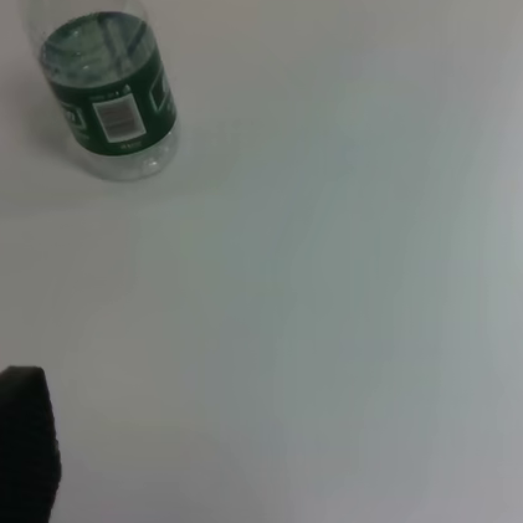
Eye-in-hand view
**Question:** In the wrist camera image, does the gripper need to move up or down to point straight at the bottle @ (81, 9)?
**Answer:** Up

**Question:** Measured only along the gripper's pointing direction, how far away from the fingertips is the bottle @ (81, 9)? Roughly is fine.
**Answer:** 27 cm

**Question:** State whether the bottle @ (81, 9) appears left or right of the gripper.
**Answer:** Left

